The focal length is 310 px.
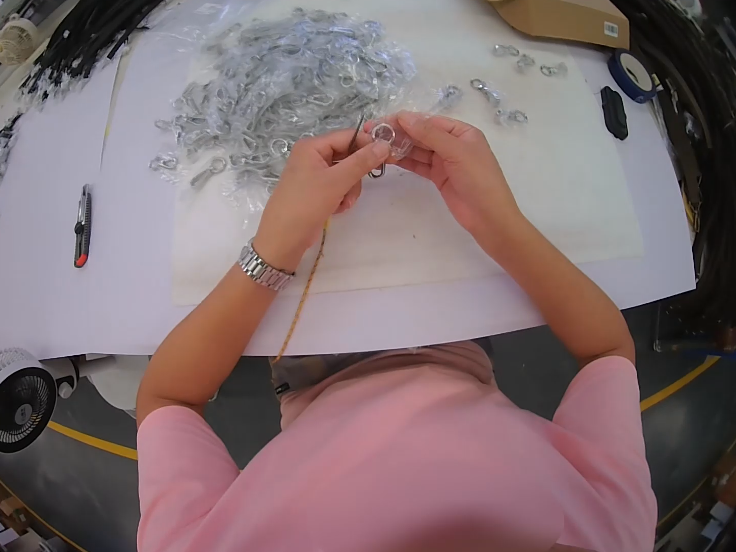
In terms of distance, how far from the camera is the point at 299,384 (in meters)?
0.498

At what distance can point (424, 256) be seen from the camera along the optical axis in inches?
14.10

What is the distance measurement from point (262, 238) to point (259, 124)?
0.181m

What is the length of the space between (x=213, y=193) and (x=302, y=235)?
190mm

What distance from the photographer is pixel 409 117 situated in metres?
0.274

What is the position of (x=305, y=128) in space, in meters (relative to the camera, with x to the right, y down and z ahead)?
(-0.072, -0.178, 0.343)

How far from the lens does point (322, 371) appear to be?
1.624 feet

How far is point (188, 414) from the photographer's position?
0.275 meters

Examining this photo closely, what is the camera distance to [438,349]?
493 millimetres

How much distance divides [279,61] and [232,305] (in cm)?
30.9

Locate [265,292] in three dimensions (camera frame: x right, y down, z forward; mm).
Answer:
(-100, 16, 295)

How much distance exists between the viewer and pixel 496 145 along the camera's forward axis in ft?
1.234

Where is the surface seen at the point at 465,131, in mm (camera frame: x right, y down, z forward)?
(100, -141, 276)

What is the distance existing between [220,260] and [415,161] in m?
0.263

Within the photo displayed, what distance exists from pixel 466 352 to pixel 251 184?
1.415 ft

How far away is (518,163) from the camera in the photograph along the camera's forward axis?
14.69 inches

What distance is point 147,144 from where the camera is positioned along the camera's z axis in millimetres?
383

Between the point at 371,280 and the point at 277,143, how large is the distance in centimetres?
20.4
